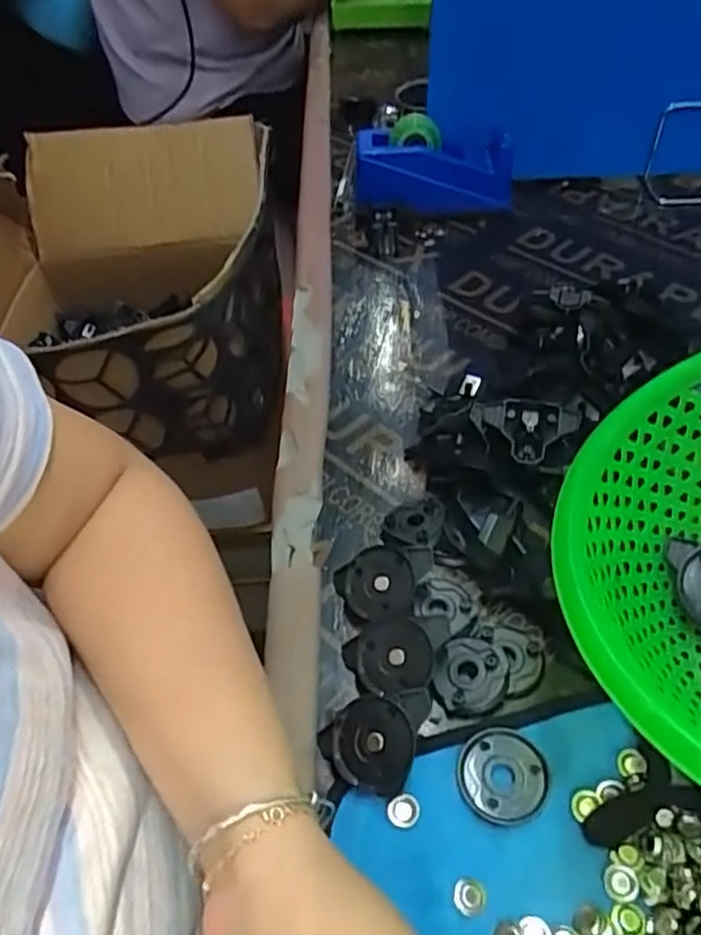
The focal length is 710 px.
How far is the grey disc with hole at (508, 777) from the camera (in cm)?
34.2
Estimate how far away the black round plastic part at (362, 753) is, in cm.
34.7
